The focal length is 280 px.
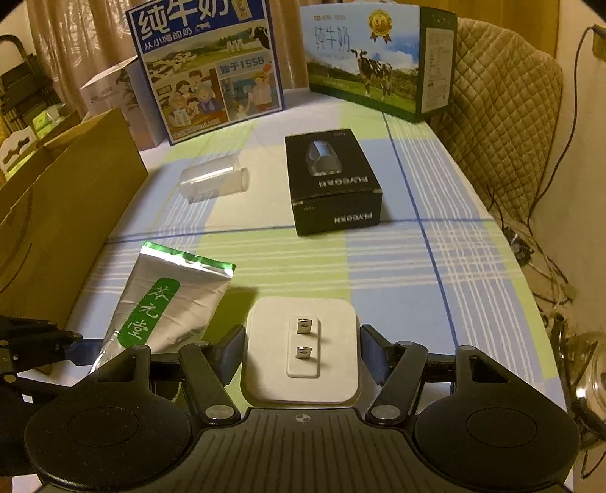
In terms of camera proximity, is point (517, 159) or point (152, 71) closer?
point (152, 71)

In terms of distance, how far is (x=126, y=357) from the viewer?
0.244ft

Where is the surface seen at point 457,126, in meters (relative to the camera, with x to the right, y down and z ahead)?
(0.348, -0.303, 0.515)

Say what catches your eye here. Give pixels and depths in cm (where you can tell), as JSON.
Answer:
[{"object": "clear plastic container", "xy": [214, 181]}, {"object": "white plug adapter", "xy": [303, 338], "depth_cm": 12.2}, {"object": "black product box", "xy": [330, 181], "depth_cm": 24.3}]

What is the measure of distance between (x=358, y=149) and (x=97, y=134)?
0.325m

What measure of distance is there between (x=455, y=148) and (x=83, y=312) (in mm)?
747

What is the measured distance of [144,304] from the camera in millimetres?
165

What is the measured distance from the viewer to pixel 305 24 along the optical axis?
0.417 meters

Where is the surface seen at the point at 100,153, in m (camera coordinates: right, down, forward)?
(-0.262, -0.140, 0.277)

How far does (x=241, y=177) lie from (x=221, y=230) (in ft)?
0.250

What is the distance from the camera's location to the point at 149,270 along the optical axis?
0.189 meters

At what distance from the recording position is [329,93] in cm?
50.2

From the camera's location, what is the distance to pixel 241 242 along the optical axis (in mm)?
271

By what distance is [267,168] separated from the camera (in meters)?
0.351

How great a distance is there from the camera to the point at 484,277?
210mm

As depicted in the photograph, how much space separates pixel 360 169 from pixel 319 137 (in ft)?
0.266

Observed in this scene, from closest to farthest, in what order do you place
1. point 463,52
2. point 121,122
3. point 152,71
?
point 121,122
point 152,71
point 463,52

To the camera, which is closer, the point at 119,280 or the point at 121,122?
the point at 119,280
